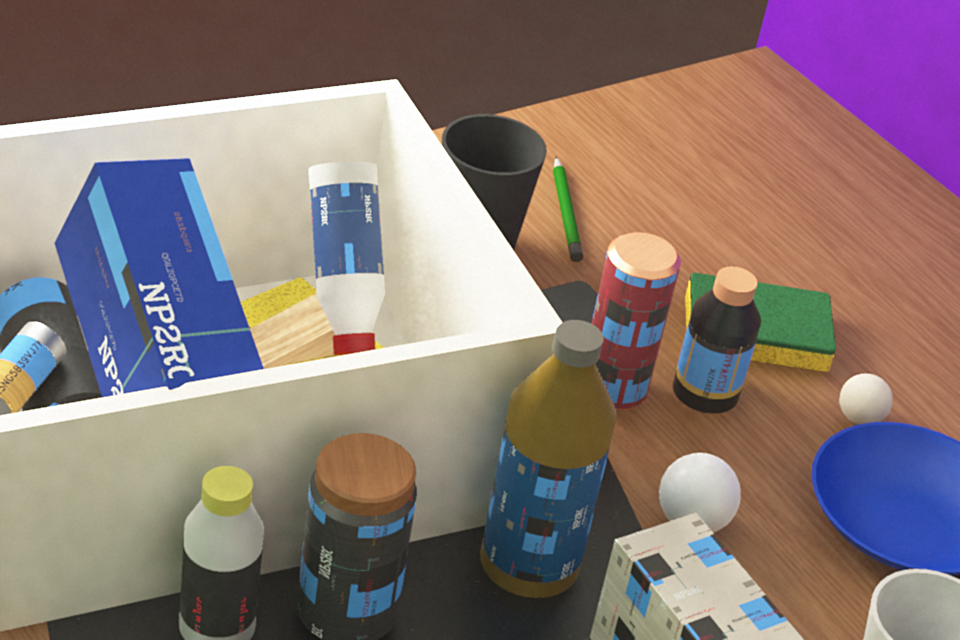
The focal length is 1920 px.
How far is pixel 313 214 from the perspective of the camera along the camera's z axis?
53.51 inches

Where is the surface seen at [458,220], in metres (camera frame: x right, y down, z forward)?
(-0.015, -0.069, 1.341)

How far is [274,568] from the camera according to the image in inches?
50.06

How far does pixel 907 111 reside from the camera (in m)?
1.763

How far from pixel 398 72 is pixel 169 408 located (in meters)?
1.985

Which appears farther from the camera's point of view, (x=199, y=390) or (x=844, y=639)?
(x=844, y=639)

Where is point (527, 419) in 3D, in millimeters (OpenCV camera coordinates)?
(30, 62, 1205)

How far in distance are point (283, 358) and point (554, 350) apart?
0.266 metres

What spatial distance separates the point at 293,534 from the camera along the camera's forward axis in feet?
4.126

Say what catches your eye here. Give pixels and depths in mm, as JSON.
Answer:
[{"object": "pen", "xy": [567, 212], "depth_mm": 1619}]

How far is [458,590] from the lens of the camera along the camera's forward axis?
1.283 metres

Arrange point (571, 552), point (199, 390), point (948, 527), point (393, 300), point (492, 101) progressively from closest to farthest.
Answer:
point (199, 390), point (571, 552), point (948, 527), point (393, 300), point (492, 101)

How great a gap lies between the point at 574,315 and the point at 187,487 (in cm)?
42.6

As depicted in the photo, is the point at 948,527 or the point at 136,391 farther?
the point at 948,527

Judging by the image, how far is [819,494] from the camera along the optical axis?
1.358 meters

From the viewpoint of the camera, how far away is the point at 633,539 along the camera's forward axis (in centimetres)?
120.8

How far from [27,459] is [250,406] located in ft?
0.445

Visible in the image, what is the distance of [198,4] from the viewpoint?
3.150 metres
